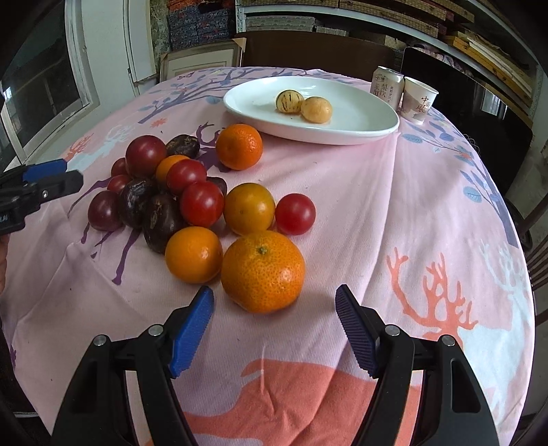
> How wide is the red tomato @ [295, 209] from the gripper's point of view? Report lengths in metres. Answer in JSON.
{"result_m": 0.028}
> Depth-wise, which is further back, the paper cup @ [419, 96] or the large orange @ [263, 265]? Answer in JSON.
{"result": "paper cup"}
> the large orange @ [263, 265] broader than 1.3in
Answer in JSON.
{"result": true}
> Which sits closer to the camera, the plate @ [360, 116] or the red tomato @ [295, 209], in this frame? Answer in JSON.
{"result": "red tomato"}
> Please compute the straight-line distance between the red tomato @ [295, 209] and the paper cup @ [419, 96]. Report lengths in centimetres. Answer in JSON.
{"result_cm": 35.7}
